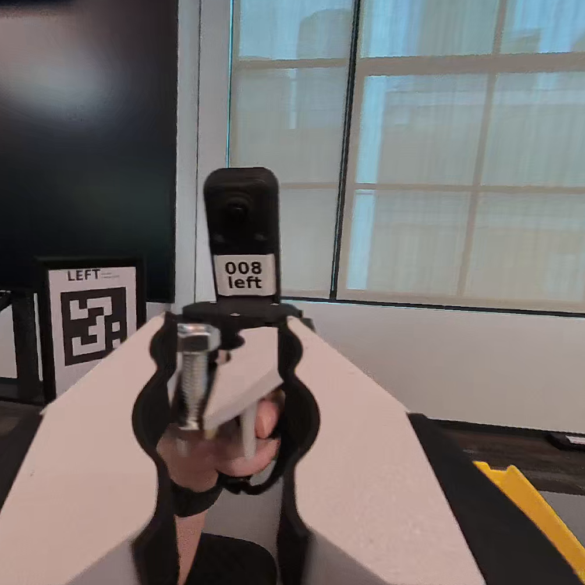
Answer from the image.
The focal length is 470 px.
Input: Estimate depth: the spot at pixel <514, 305>.
[A] 3.1 meters [B] 4.7 meters [C] 2.0 meters [D] 7.1 meters
Output: A
Input: the spot at pixel <462, 60> vs the spot at pixel <103, 13>, which is further away
[A] the spot at pixel <103, 13> [B] the spot at pixel <462, 60>
Output: B
Input: Determine the distance from the spot at pixel <51, 268> to the spot at pixel <542, 92>.
[A] 3.0 meters [B] 1.6 meters [C] 5.3 meters [D] 0.9 meters
Output: A
